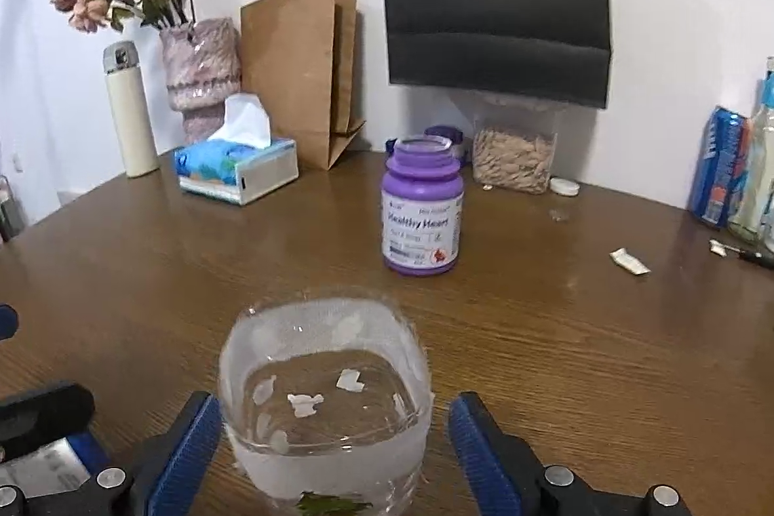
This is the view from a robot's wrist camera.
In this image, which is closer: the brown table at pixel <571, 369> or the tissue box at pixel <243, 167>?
The brown table

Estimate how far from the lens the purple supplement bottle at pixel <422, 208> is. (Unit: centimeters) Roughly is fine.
28cm

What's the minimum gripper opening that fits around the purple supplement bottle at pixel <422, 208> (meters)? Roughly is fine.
0.06m

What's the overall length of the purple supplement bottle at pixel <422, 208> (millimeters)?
108mm

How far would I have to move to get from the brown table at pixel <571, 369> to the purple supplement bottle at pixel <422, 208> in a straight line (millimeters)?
151mm

